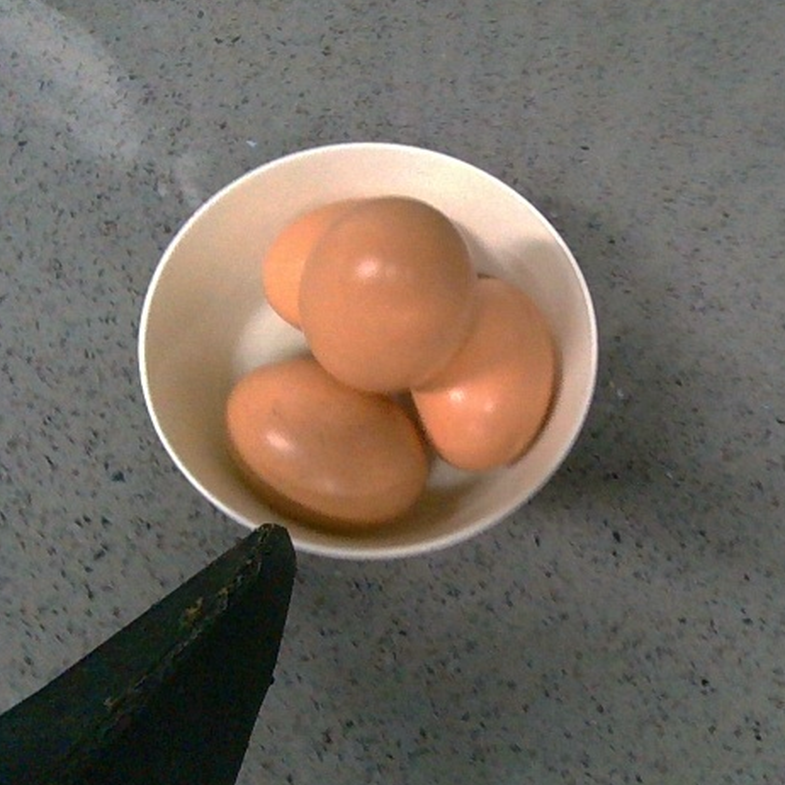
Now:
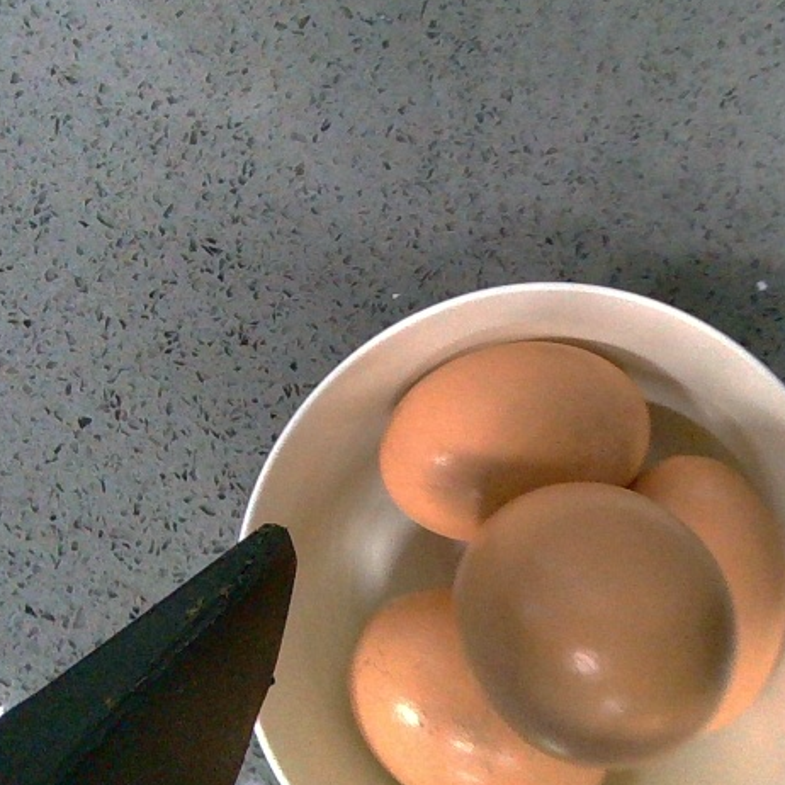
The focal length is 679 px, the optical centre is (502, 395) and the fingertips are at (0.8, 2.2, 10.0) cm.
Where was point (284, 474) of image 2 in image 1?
[179, 269]
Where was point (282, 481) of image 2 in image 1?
[178, 274]
